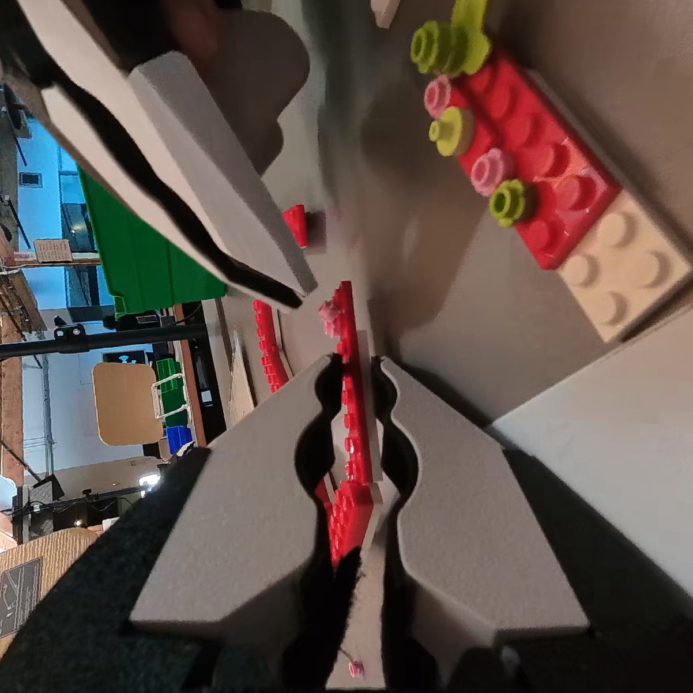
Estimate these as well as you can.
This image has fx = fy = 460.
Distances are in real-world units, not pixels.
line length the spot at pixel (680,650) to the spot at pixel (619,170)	6.9 cm
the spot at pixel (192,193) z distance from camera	12.7 cm
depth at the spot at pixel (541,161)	7.9 cm
